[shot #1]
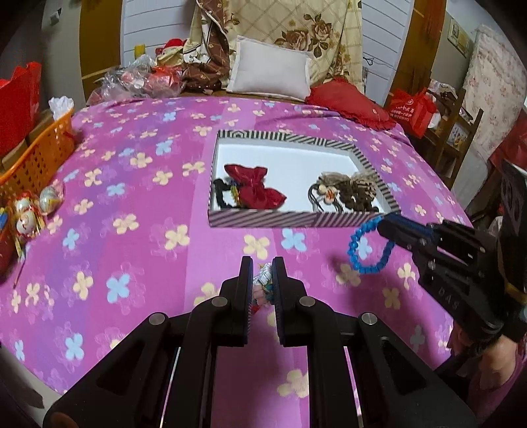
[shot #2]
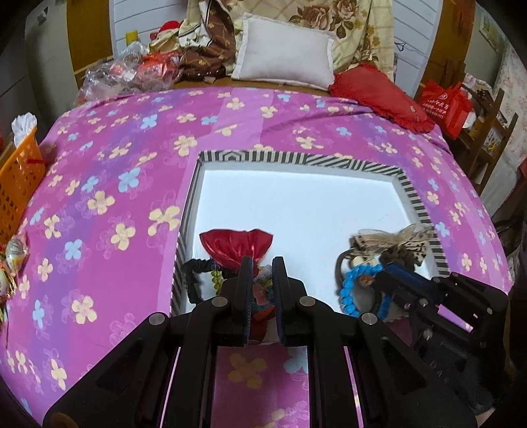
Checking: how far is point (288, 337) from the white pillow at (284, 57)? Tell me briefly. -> roughly 84.9 centimeters
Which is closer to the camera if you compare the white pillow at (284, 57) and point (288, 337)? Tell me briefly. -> Point (288, 337).
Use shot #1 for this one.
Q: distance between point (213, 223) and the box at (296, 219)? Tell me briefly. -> ~11.5 centimeters
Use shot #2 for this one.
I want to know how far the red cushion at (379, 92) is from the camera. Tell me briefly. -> I'd estimate 52.8 centimeters.
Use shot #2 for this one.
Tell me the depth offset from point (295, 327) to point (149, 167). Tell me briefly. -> Close to 20.2 centimeters.
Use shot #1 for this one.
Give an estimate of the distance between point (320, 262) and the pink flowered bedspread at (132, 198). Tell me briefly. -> It's about 31.2 centimeters.
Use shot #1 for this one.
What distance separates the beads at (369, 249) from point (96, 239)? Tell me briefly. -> I'd say 42.3 centimeters.
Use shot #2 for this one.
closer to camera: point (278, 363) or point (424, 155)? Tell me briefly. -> That's point (278, 363).
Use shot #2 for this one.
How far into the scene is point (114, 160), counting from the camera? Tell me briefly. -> 29.4 centimeters, roughly.
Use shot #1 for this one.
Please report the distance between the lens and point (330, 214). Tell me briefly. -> About 27.7 centimeters.
